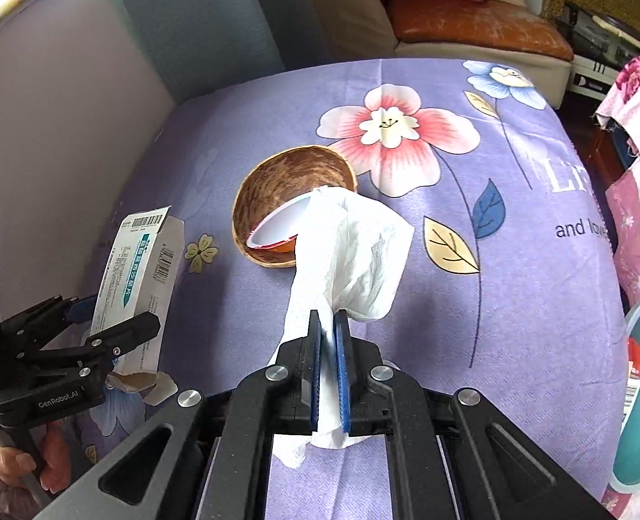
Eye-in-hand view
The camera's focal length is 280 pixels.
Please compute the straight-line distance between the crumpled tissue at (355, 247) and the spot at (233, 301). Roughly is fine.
132 mm
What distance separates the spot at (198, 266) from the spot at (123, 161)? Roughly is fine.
300 mm
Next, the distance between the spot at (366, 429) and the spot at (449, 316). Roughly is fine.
126 mm
